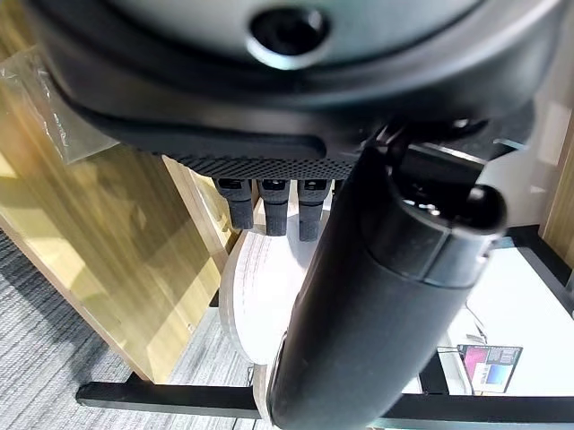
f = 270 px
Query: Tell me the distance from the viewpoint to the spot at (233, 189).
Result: 13.4 centimeters.
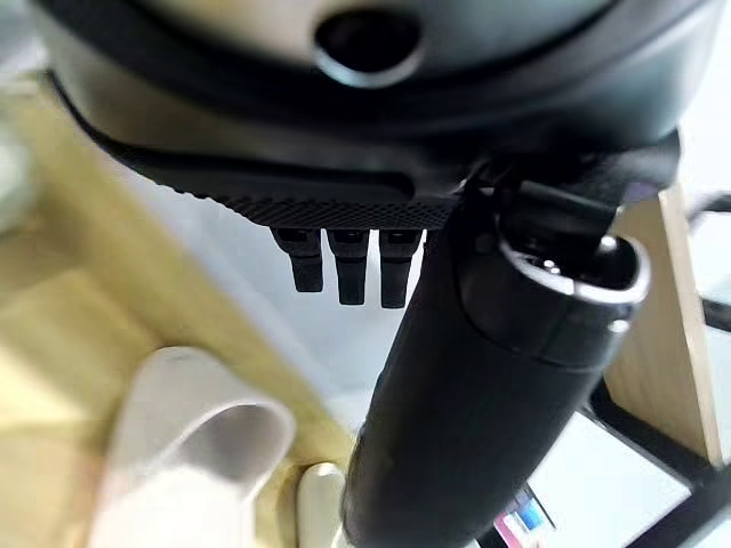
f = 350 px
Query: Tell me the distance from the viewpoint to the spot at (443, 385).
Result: 6.2 centimeters.
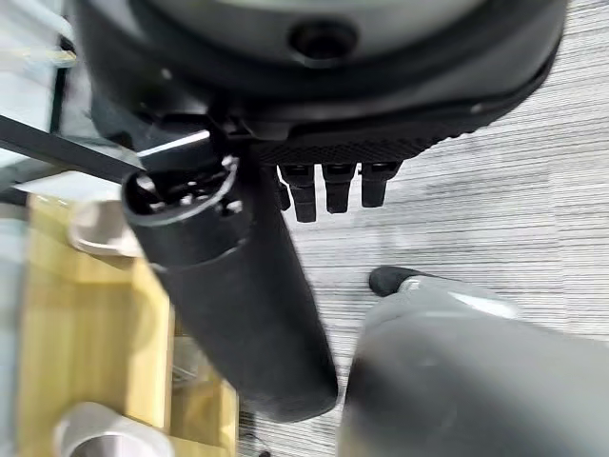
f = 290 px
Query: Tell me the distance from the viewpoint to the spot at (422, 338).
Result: 11.4 centimeters.
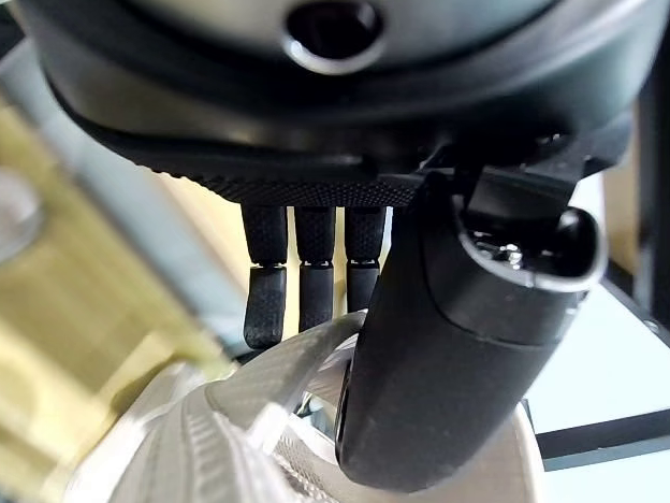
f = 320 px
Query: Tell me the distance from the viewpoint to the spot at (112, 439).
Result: 42.0 centimeters.
